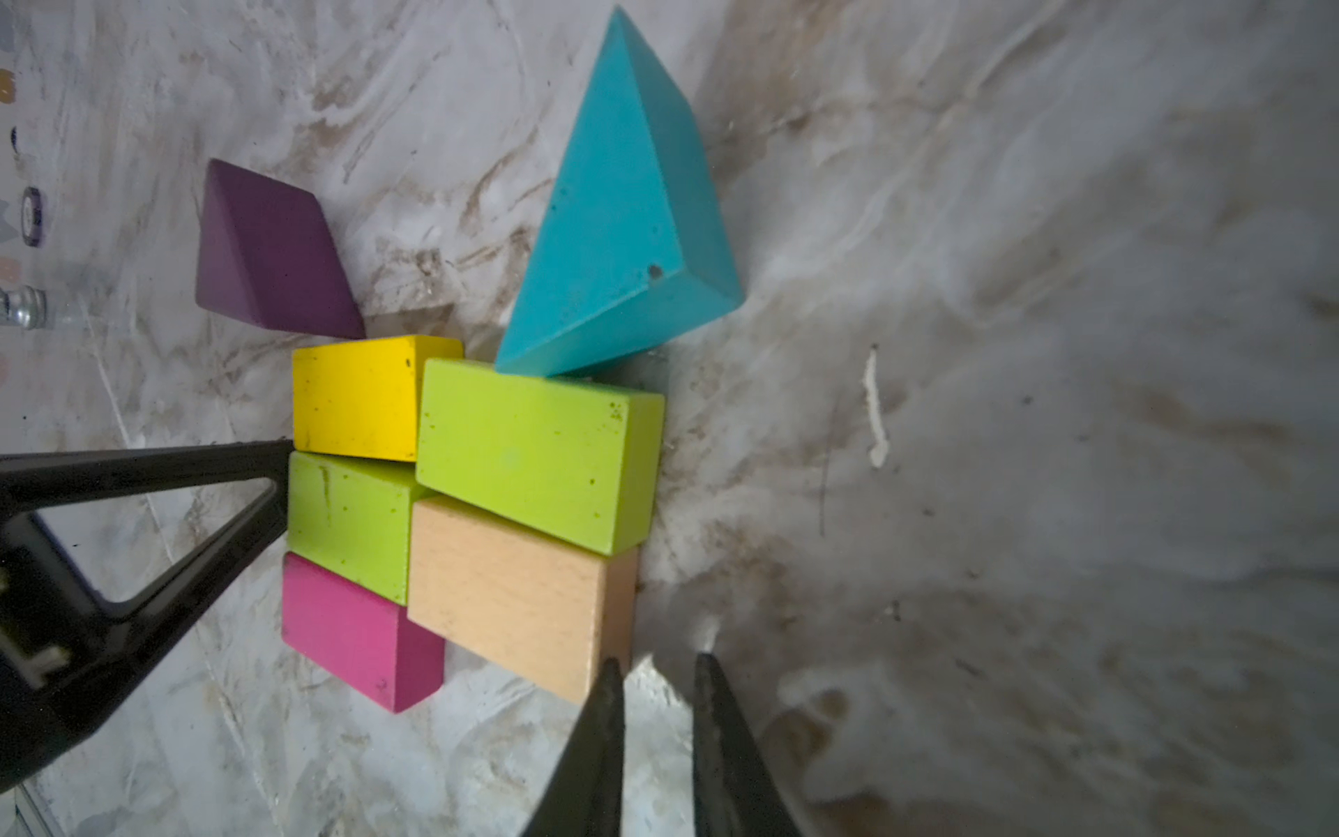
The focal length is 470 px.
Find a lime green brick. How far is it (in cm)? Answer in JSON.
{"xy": [541, 448], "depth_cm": 9.7}
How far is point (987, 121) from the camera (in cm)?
7.3
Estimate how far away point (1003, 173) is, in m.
0.072
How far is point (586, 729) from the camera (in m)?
0.074
